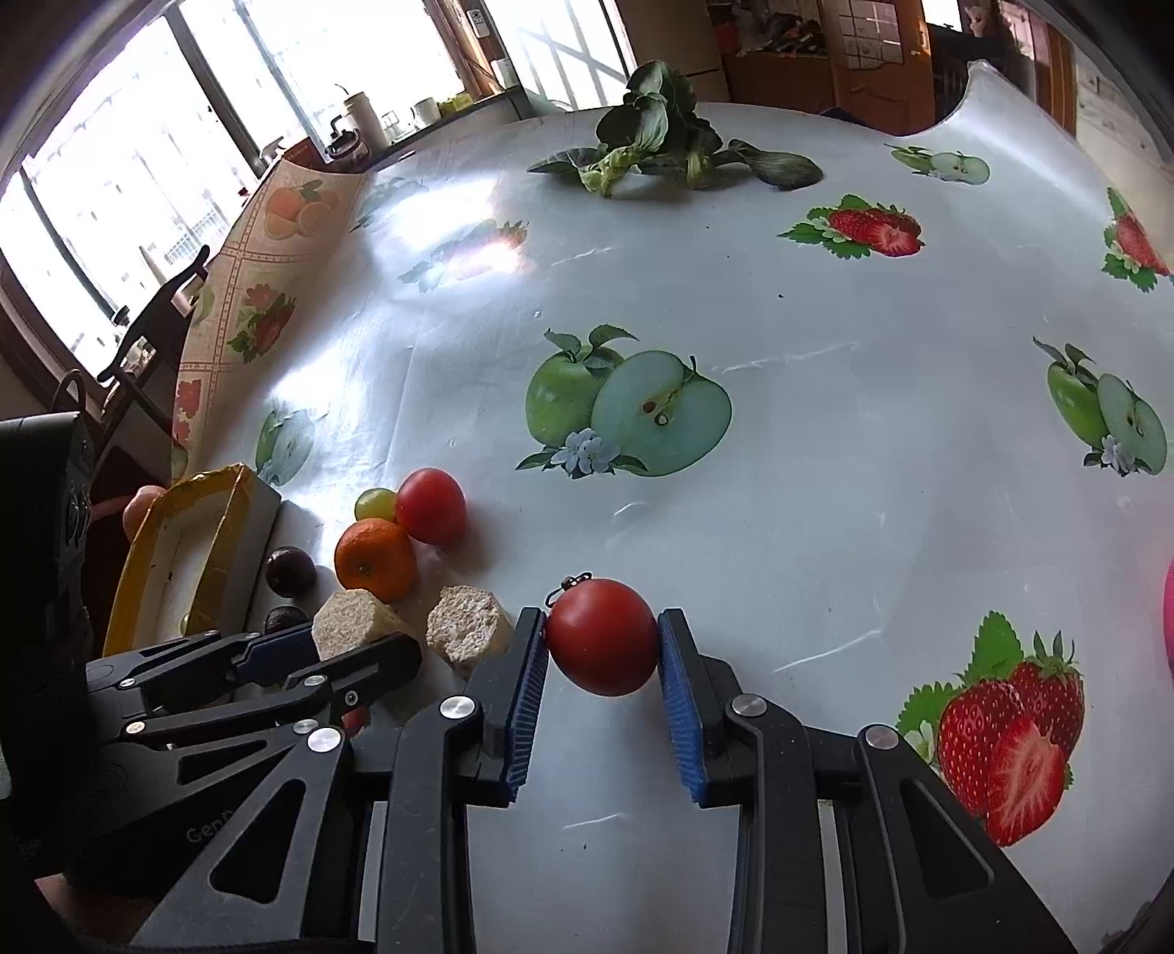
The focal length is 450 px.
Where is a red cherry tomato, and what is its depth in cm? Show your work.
Position in the image: (601, 630)
Edge pixels: (557, 601), (652, 672)
Span in the image = sqrt((652 - 557)^2 + (672 - 601)^2) = 119 px
True span ≈ 3.1 cm
Distance from the camera = focal length * true span / span in the image = 450 * 3.1 / 119 = 11.7 cm
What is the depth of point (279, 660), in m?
0.136
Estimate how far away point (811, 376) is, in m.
0.168
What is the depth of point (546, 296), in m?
0.228
